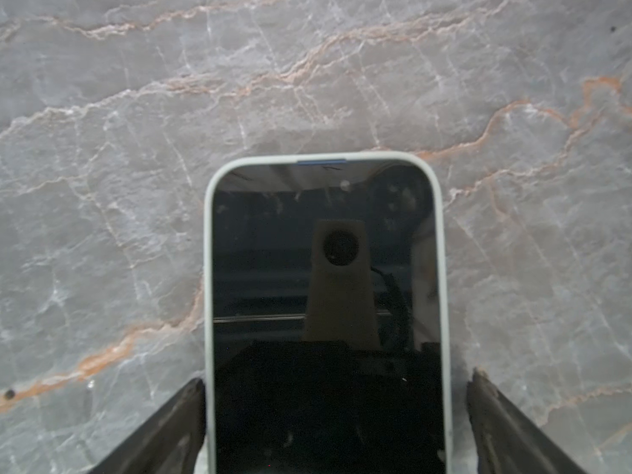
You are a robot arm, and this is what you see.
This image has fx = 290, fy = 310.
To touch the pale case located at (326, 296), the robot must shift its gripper zero inches to the left, one inch up and zero inches forward.
